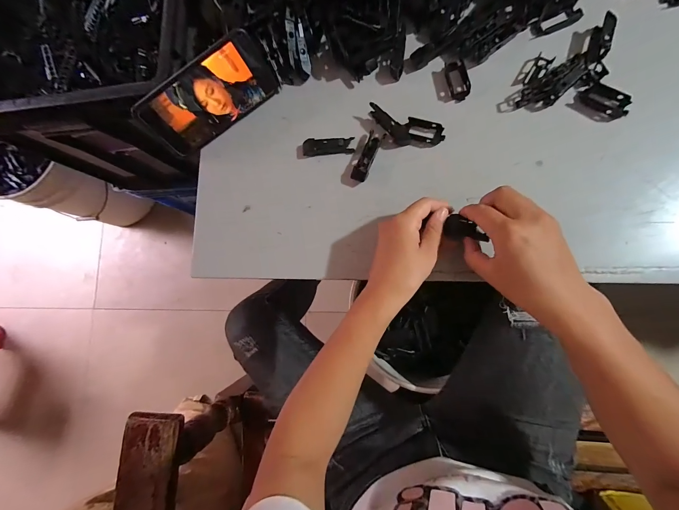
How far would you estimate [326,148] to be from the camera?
1.209 ft

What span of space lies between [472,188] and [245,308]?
0.416 meters

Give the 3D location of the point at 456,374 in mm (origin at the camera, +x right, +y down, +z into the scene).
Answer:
(190, 194, 469)

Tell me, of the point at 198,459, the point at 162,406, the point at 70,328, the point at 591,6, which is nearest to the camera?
the point at 591,6

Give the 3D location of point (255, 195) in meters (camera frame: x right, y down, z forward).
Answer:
(-0.112, -0.080, 0.386)

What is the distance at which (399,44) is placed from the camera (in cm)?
36.7

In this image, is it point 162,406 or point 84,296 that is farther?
point 84,296

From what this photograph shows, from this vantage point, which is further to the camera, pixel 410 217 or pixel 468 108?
pixel 468 108

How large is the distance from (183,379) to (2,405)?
1.015 meters

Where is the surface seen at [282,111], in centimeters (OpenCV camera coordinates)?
(-7.8, -19.6, 39.4)

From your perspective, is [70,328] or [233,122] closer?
[233,122]

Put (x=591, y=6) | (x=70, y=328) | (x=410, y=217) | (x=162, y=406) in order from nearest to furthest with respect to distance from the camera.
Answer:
(x=410, y=217) < (x=591, y=6) < (x=162, y=406) < (x=70, y=328)

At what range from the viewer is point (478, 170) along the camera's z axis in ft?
1.148

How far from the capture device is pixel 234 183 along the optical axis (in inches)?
15.32

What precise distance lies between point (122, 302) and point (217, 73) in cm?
98.8

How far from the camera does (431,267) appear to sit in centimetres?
28.6

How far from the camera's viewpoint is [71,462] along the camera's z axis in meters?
1.116

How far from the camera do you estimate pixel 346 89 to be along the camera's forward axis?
38.5cm

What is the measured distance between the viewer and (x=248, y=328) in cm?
50.8

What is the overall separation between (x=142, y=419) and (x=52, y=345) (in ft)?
3.789

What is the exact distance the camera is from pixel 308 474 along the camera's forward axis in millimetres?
275

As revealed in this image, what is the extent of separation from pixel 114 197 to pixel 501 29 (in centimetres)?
107.6

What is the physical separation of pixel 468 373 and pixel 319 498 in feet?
0.937
